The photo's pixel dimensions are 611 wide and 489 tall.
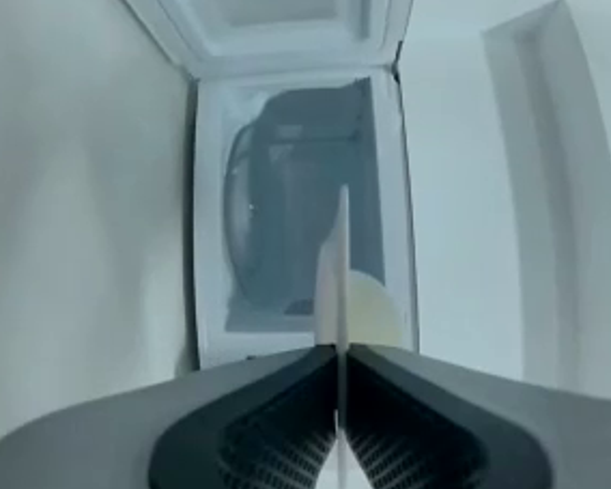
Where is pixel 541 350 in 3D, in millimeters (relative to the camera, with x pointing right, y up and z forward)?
(536, -267, 640)

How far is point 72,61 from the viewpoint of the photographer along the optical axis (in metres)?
0.194

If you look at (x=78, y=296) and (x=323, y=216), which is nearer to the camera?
(x=78, y=296)

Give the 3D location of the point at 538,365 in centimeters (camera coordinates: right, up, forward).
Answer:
(53.1, -30.3, 64.1)

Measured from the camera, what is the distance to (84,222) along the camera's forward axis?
0.232 metres

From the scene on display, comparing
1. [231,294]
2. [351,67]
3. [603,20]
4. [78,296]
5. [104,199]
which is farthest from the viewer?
[603,20]

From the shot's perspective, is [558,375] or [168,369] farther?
[558,375]

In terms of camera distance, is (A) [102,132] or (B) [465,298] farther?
(B) [465,298]

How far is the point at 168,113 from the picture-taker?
330 mm

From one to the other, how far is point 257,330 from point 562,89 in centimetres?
82.0

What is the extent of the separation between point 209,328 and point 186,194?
0.156 metres

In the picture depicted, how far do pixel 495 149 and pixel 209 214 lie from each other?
0.643 meters

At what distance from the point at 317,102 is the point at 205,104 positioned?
0.572 ft

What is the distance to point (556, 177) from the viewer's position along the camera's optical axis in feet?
2.070

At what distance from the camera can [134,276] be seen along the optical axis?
0.968ft

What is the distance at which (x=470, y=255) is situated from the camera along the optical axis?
65.8 centimetres

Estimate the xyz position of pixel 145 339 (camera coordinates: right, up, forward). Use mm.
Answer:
(-157, -95, 309)

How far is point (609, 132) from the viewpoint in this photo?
0.463 metres

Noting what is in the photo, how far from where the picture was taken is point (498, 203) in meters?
0.650

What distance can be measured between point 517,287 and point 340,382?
71.0 centimetres

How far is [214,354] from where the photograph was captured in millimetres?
359

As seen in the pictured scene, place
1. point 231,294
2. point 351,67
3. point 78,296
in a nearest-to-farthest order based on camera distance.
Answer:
point 78,296
point 351,67
point 231,294

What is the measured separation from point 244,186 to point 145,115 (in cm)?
17.2
